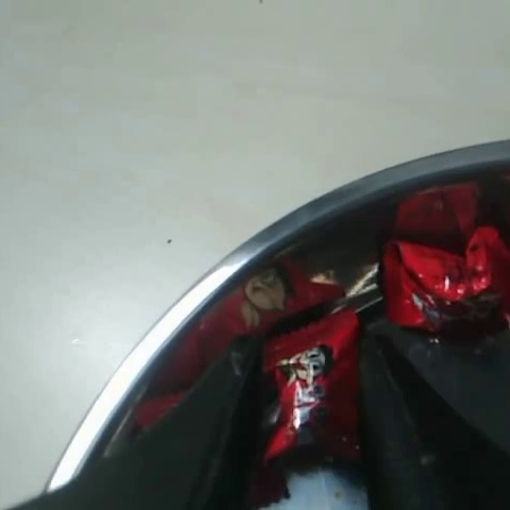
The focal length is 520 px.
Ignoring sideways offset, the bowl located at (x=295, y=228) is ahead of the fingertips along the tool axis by 3 cm.
